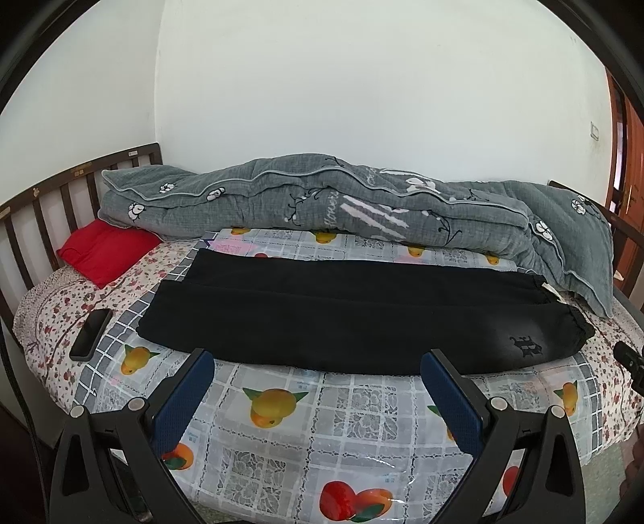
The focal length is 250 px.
If you stretched a string from the point at (248,206) straight to the point at (345,382), how long would it be?
=> 58.4 cm
From where the camera stands, is the point at (345,382) or the point at (180,142) closer?
=> The point at (345,382)
Which has the larger depth value, the point at (208,342) or the point at (202,431)?
=> The point at (208,342)
I'd like the distance from the camera to the point at (209,214).
=> 68.4 cm
